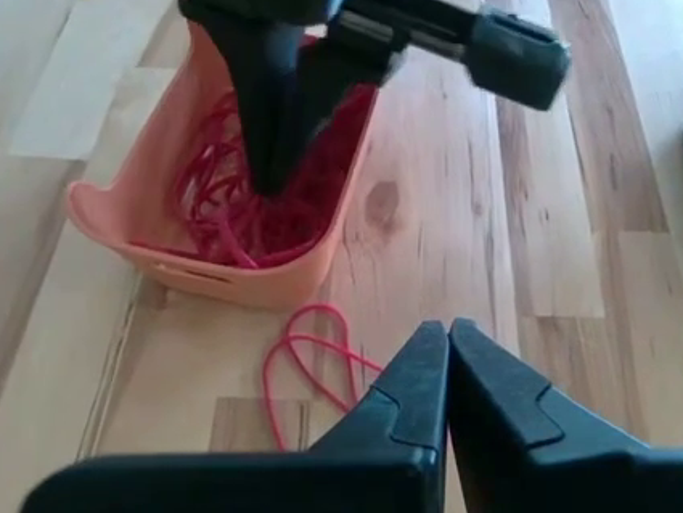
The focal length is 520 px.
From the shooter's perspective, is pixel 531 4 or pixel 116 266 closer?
pixel 116 266

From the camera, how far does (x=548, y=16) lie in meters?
0.337

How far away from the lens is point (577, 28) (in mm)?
331

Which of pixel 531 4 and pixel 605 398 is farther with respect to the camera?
pixel 531 4

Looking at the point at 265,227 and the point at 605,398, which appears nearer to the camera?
the point at 605,398

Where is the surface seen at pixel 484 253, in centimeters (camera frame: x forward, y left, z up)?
(25.5, -7.2, 0.2)

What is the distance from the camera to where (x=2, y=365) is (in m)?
0.238

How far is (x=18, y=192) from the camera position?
28.0cm

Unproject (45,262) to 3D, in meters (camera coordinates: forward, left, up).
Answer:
(0.260, 0.137, -0.003)

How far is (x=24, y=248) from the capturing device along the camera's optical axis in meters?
0.264

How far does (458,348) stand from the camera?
87 mm

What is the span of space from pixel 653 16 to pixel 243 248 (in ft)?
1.039

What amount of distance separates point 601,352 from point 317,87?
17.0 cm

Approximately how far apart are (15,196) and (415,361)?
0.870ft

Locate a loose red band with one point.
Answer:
(312, 365)

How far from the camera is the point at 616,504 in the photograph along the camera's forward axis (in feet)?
0.122

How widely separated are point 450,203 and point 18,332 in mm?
208

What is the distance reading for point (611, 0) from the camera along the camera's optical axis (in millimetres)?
344
